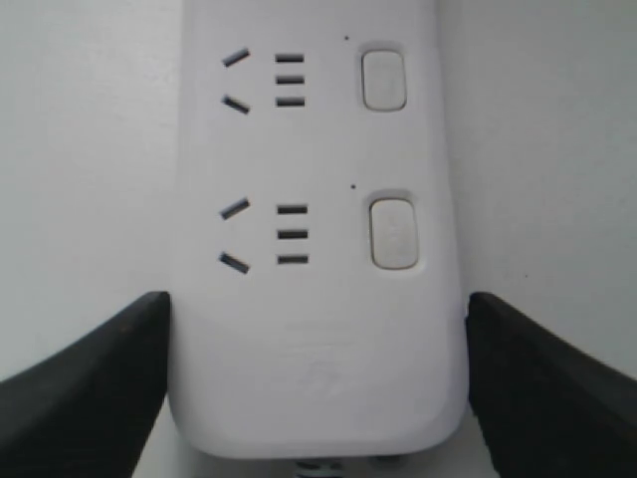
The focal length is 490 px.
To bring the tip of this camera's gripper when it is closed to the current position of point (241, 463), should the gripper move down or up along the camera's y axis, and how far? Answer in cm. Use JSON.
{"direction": "down", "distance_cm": 3.3}

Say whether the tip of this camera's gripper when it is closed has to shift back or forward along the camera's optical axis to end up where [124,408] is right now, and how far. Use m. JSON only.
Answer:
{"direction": "back", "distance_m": 0.025}

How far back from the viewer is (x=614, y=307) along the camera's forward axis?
0.475 ft

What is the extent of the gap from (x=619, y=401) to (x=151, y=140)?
5.29 inches

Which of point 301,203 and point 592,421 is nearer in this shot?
point 592,421

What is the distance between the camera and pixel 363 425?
0.109 m

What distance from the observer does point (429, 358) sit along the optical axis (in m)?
0.113

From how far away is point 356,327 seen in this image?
11.3cm

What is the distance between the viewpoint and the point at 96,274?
14.3 centimetres

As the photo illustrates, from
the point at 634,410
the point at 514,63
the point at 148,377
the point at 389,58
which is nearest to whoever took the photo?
the point at 634,410

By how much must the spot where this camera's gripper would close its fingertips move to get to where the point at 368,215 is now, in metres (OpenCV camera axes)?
(0.011, -0.032, 0.001)

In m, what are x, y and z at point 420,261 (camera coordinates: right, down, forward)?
(0.025, 0.011, 0.119)

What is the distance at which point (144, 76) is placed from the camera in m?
0.157

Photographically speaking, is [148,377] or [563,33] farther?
[563,33]

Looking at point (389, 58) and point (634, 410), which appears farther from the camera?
point (389, 58)

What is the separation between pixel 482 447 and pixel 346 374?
0.172 feet

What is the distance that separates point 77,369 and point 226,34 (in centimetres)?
9.2

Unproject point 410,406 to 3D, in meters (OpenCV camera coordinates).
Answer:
(0.021, 0.042, 0.110)

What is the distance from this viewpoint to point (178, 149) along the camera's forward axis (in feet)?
0.413

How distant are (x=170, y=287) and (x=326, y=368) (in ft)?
0.135

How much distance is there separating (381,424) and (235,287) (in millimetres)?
45

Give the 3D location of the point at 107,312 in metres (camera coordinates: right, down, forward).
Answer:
(-0.059, 0.027, 0.140)

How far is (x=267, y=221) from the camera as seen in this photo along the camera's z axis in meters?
0.119

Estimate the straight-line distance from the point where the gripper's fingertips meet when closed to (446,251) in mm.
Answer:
38

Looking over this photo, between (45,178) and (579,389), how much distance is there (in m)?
0.147

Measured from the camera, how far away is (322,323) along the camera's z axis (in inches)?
4.46

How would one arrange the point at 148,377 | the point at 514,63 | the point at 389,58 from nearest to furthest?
the point at 148,377, the point at 389,58, the point at 514,63
